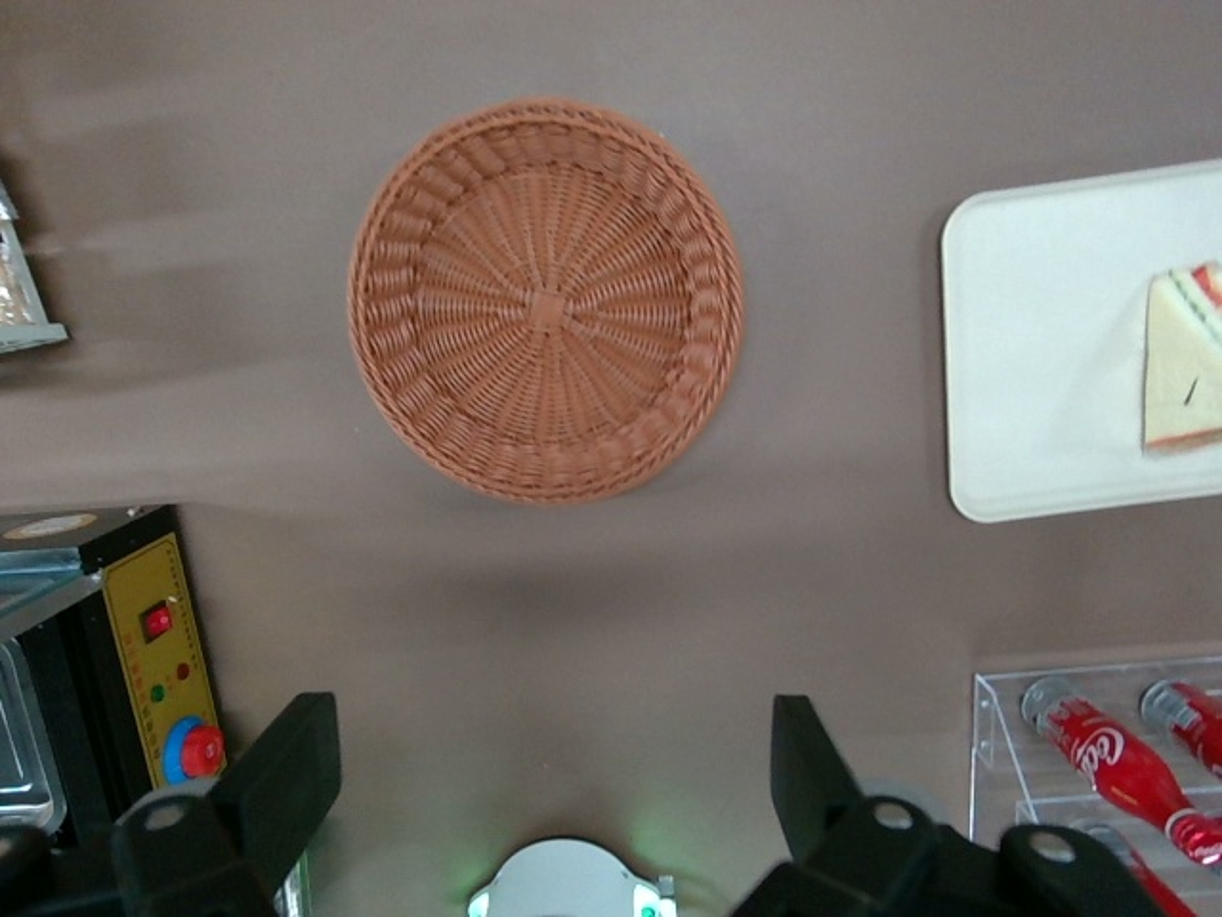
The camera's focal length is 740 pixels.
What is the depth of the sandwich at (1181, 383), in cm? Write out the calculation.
Actual size ≈ 15.0 cm
Opposite edges: (1181, 268), (1181, 451)
Apparent size = 451 - 268 = 183 px
Distance from the camera = focal length * actual size / apparent size = 740 * 15.0 / 183 = 60.7 cm
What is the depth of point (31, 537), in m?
0.568
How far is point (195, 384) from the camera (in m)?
0.620
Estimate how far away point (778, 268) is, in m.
0.590
